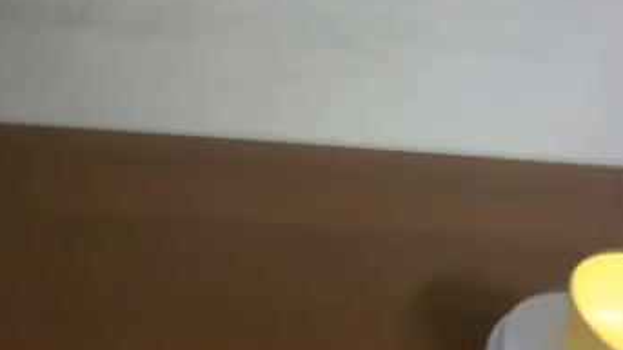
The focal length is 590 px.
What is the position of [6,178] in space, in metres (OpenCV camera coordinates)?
(-0.288, 0.003, 0.523)

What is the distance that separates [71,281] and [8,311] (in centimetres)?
5.1

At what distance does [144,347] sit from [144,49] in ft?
1.06

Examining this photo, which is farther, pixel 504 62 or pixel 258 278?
pixel 504 62

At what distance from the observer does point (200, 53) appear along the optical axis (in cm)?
59.8

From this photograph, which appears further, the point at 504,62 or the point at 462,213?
the point at 504,62

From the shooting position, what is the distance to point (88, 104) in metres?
0.61

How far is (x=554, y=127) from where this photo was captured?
2.246ft

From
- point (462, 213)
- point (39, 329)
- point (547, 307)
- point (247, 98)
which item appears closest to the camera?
point (39, 329)

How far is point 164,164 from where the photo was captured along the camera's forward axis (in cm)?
58.4

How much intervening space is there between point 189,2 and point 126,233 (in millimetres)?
236

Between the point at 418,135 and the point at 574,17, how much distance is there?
7.26 inches

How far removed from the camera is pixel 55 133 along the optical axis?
1.978 feet

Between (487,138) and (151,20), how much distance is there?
1.256ft

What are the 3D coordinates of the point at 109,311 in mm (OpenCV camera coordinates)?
(-145, 98, 406)

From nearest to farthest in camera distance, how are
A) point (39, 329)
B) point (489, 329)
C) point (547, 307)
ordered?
point (39, 329), point (547, 307), point (489, 329)

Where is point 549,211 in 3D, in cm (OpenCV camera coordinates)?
(22.9, 3.6, 61.0)

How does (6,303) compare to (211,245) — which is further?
(211,245)

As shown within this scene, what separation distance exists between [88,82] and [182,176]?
0.15 meters

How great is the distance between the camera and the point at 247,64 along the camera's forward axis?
23.98 inches

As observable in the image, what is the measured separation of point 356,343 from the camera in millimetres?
419

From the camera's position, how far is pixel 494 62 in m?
0.64

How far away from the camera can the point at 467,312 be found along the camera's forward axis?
0.47 metres
